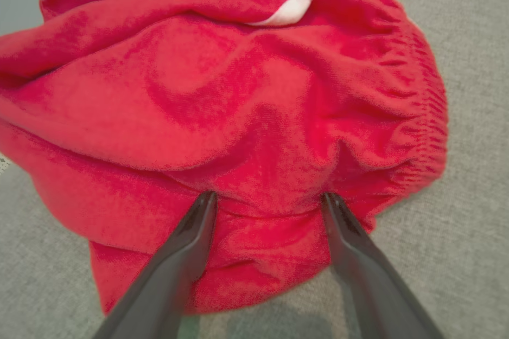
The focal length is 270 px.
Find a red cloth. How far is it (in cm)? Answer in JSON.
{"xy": [151, 102], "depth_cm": 10.3}
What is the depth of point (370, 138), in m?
0.086
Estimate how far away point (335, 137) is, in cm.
8.7
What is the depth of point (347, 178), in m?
0.092
